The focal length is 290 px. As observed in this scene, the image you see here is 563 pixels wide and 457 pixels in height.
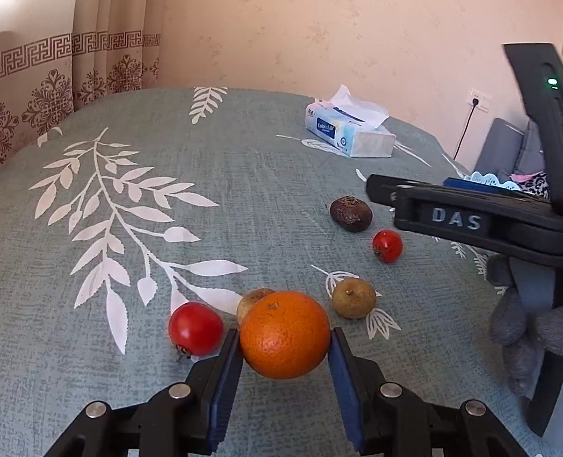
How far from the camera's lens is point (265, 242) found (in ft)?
0.738

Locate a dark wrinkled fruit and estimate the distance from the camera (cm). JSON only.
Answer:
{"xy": [351, 214], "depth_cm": 25.0}

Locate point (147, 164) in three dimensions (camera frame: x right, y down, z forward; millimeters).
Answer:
(-149, -75, 294)

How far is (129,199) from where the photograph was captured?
0.792 feet

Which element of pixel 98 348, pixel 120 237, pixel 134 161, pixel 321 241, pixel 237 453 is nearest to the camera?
pixel 237 453

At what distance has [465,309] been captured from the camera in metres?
0.200

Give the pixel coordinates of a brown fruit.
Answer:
(252, 302)

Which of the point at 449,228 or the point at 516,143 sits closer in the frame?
the point at 449,228

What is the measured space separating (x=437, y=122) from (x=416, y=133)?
91.3cm

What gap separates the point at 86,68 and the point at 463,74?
155.0cm

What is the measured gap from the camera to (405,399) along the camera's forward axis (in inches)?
2.52

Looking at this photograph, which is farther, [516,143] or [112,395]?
[516,143]

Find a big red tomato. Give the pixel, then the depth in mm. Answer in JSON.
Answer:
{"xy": [196, 329], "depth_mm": 130}

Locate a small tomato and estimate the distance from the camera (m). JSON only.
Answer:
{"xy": [386, 246], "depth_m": 0.222}

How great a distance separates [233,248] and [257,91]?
430 mm

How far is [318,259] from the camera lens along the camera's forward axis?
0.720 ft

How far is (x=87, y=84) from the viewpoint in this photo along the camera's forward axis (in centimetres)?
47.0

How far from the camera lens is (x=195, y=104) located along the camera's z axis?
46.5 centimetres

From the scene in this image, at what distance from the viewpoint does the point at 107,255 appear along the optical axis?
0.184 metres

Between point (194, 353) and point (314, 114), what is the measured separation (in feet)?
1.338

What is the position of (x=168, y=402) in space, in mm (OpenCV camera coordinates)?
(-31, 46, 64)
